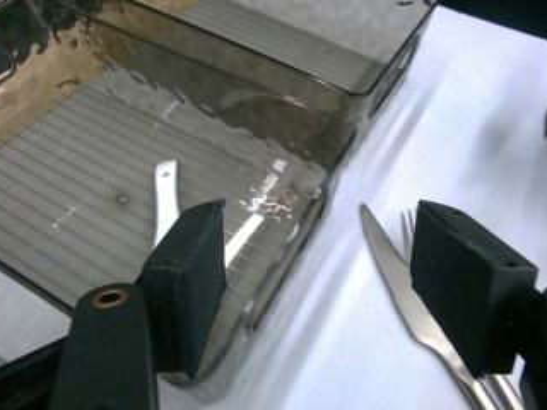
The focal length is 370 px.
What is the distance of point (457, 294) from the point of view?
7.9 centimetres

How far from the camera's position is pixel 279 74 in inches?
9.20

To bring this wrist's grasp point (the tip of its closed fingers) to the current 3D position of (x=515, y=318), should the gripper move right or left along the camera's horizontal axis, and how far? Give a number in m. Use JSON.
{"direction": "right", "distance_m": 0.033}

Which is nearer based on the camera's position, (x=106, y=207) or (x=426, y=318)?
(x=426, y=318)

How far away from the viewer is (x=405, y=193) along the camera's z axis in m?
0.27

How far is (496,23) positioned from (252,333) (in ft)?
1.41

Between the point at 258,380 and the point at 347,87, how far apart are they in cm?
25.3

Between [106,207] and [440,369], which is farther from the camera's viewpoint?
[106,207]

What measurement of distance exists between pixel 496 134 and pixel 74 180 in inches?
13.38

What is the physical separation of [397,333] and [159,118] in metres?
0.24

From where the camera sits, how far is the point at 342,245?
24.9 cm

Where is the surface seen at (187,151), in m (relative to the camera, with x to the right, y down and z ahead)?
(-0.066, -0.041, 0.287)

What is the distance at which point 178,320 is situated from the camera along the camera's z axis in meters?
0.07

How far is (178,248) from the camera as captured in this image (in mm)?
77

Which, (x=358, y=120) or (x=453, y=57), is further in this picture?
(x=453, y=57)

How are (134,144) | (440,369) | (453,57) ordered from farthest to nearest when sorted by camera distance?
(453,57), (134,144), (440,369)

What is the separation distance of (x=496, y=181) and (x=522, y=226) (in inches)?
1.58

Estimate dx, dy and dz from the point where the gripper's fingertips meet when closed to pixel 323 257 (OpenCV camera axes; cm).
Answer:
(2.0, 2.7, 13.1)

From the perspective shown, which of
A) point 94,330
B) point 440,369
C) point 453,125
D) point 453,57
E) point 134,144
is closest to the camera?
point 94,330

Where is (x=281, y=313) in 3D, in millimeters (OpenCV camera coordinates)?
(5, 65, 223)

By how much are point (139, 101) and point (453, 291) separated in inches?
11.46

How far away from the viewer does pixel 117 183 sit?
0.882 feet

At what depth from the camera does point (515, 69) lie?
0.36 metres

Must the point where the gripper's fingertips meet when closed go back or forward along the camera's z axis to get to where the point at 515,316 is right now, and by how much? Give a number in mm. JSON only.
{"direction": "back", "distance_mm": 44}

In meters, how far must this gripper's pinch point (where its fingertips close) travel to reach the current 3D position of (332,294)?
0.13

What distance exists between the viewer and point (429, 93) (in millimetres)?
335

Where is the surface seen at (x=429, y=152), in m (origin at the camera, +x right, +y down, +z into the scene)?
(0.127, -0.042, 0.297)
